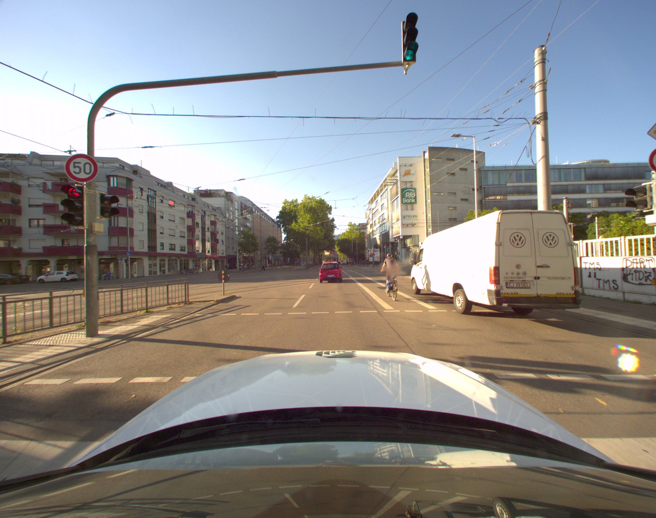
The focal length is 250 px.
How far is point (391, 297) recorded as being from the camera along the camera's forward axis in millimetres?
9432

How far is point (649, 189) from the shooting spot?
180 feet

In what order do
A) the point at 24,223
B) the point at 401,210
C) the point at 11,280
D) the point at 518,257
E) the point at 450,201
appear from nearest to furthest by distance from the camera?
the point at 518,257, the point at 11,280, the point at 24,223, the point at 450,201, the point at 401,210

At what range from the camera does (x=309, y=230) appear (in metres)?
55.1

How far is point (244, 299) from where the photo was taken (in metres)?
9.61

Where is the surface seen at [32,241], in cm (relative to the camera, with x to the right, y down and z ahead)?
(-4078, -220, 3331)

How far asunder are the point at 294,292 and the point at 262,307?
3647mm

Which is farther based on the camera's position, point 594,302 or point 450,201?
point 450,201

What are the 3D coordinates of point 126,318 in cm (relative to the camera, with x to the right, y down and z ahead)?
(-582, 169, 692)

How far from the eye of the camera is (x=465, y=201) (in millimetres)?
53582

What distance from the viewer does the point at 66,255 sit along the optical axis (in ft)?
110

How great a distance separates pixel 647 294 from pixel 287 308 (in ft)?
34.1

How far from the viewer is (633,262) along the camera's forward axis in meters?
7.27

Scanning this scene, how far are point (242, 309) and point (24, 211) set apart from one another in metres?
47.0

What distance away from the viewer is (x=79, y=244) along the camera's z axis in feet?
112

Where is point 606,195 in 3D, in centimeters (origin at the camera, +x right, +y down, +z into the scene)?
(6083, -1356, 5458)

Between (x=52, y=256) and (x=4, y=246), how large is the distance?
6.16 meters

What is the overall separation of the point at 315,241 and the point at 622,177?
70353 mm

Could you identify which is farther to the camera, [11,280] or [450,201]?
[450,201]

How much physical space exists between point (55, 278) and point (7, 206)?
36.6ft

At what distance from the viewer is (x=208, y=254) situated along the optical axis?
61.1m

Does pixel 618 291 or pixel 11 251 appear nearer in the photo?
pixel 618 291

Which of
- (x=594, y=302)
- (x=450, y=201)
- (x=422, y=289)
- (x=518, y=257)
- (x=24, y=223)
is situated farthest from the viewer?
(x=450, y=201)
